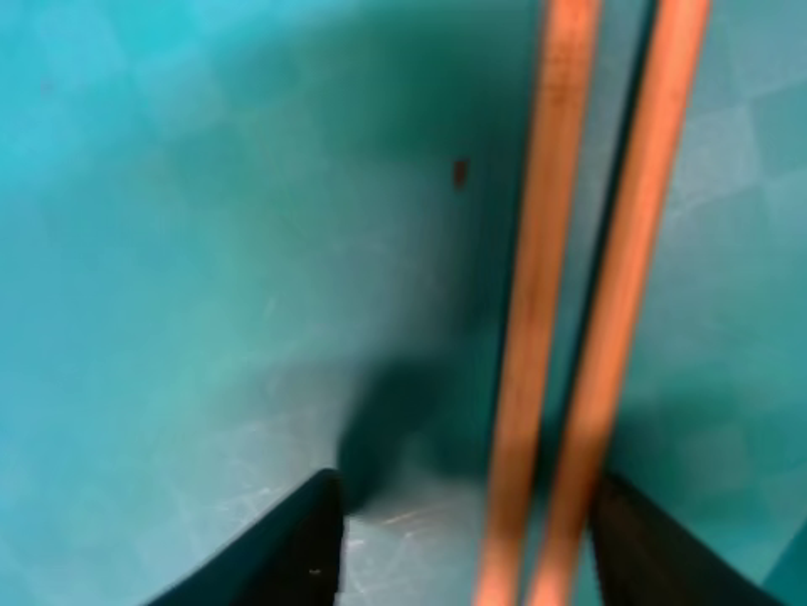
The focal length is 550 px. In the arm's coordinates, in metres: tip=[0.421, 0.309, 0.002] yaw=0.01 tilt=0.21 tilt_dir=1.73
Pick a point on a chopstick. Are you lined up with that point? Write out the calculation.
Chopstick: at (666, 81)
Spot straight below the gripper: (466, 481)
Error right in the picture ≈ 0.030 m
Error up in the picture ≈ 0.069 m
Picture right, in the arm's axes = (cos(yaw), sin(yaw)) = (cos(0.01), sin(0.01)) = (1.000, 0.010)
Picture up, in the arm's axes = (-sin(yaw), cos(yaw)) = (-0.010, 1.000)
Move = error right · picture right + error up · picture up = 0.030 · (1.000, 0.010) + 0.069 · (-0.010, 1.000) = (0.029, 0.069) m
Target = tip + move = (0.421, 0.309) + (0.029, 0.069) = (0.450, 0.378) m
Length of the move = √(0.029² + 0.069²) = 0.075 m
Lined up (within 0.02 m)? 0.075 ≥ 0.02, so no
